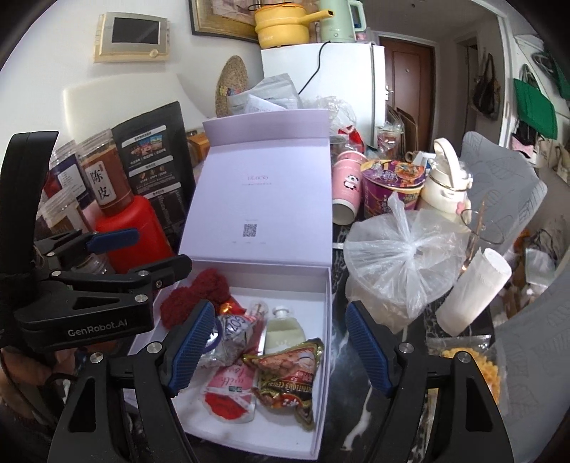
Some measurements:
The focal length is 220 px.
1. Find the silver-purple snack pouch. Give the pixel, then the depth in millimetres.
(232, 338), 206 millimetres
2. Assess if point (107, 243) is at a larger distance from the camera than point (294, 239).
No.
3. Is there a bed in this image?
No.
